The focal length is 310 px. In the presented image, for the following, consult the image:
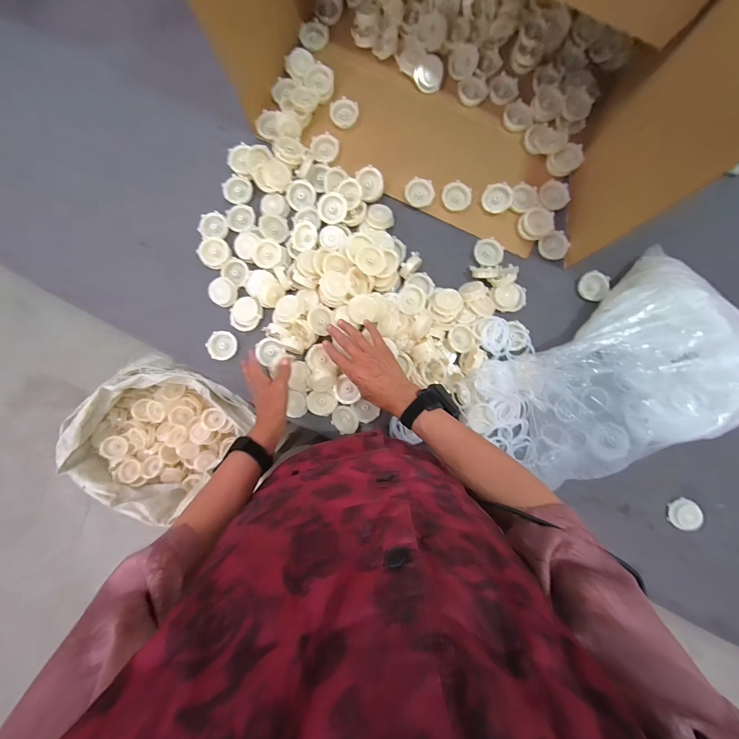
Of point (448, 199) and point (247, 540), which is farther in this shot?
point (448, 199)

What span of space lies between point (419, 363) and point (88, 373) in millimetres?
1440

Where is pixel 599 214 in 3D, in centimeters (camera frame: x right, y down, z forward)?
(39.9, -26.9, 54.3)

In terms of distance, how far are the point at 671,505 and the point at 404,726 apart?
81.4 cm

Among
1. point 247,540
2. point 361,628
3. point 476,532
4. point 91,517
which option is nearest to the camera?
point 361,628

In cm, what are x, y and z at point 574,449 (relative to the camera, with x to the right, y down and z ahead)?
(40.1, 15.5, 61.2)

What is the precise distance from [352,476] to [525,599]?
0.505ft

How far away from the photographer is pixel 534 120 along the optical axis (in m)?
0.645

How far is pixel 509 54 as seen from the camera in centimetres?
64.6

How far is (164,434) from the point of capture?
816 millimetres

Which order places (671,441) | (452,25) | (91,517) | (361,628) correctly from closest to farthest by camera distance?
(361,628) → (671,441) → (452,25) → (91,517)

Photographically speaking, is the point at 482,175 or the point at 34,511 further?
the point at 34,511

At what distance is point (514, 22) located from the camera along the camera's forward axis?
62.3 centimetres

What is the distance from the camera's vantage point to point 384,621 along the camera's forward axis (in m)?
0.161

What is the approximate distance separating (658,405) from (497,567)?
57.7 centimetres

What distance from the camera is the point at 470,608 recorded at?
0.182 m

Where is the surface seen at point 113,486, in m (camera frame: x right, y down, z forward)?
(-0.627, 0.288, 0.769)

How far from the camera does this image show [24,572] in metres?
1.339

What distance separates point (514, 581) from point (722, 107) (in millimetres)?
534

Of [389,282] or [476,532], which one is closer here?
[476,532]

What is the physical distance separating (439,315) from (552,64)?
1.937 ft

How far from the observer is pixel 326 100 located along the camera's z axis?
646 millimetres

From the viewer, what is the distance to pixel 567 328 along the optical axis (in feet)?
2.179
